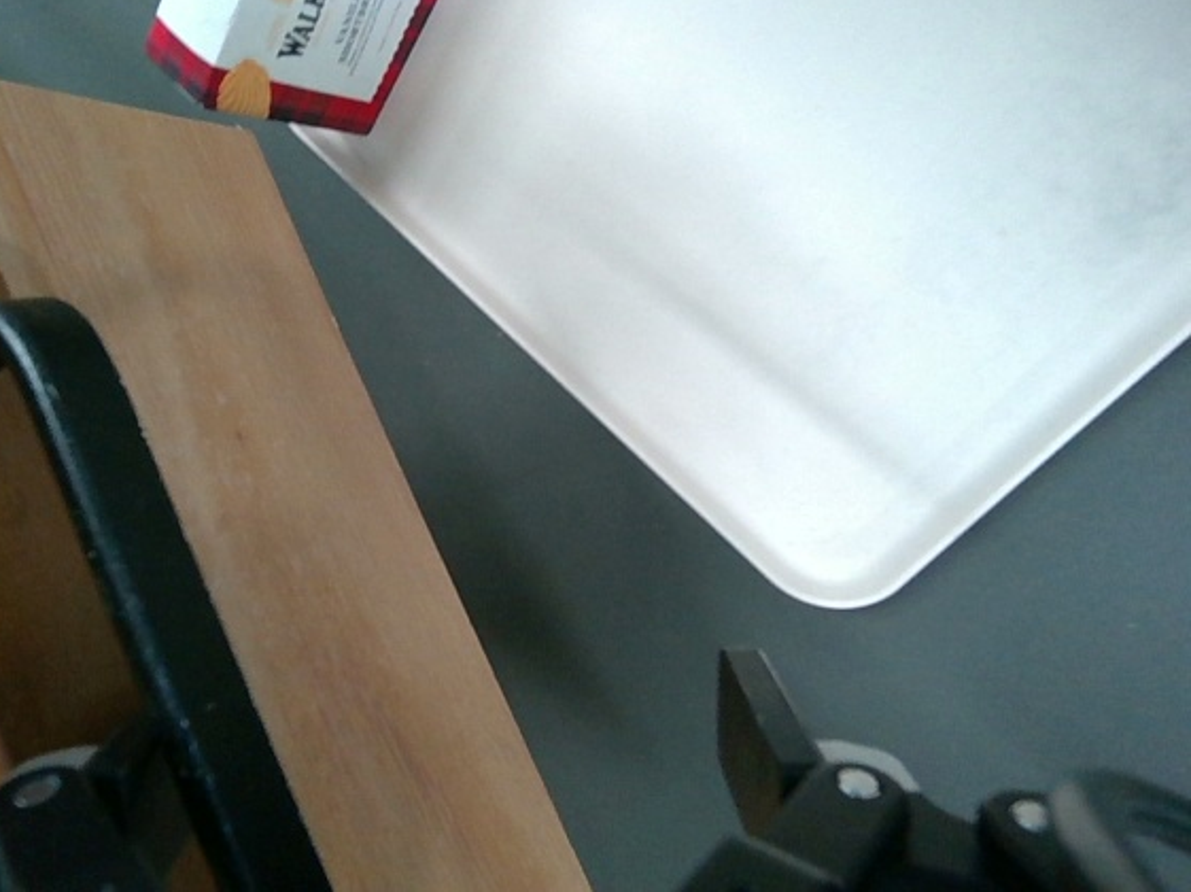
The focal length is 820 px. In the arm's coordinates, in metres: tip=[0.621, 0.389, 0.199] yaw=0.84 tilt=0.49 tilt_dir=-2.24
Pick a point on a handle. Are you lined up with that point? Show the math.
Handle: pixel (109, 510)
Where the gripper would land: (469, 664)
Gap right in the image ≈ -0.025 m
Gap up in the image ≈ 0.042 m
Image right, in the arm's axes = (cos(yaw), sin(yaw)) = (cos(0.84), sin(0.84)) = (0.667, 0.745)
Image up, in the arm's axes = (-sin(yaw), cos(yaw)) = (-0.745, 0.667)
Move = gap right * image right + gap up * image up = -0.025 * (0.667, 0.745) + 0.042 * (-0.745, 0.667) = (-0.048, 0.009) m
New position = tip + move = (0.621, 0.389) + (-0.048, 0.009) = (0.573, 0.398) m
Distance to move = sqrt((-0.048)^2 + 0.009^2) = 0.049 m
Lined up (within 0.02 m)? 0.049 >= 0.02, so no
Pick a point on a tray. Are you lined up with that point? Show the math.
Tray: pixel (788, 192)
Where the gripper would land: (469, 664)
Gap right in the image ≈ 0.015 m
Gap up in the image ≈ 0.098 m
Image right, in the arm's axes = (cos(yaw), sin(yaw)) = (cos(0.84), sin(0.84)) = (0.667, 0.745)
Image up, in the arm's axes = (-sin(yaw), cos(yaw)) = (-0.745, 0.667)
Move = gap right * image right + gap up * image up = 0.015 * (0.667, 0.745) + 0.098 * (-0.745, 0.667) = (-0.063, 0.077) m
New position = tip + move = (0.621, 0.389) + (-0.063, 0.077) = (0.558, 0.466) m
Distance to move = sqrt((-0.063)^2 + 0.077^2) = 0.099 m
Lined up (within 0.02 m)? 0.099 >= 0.02, so no
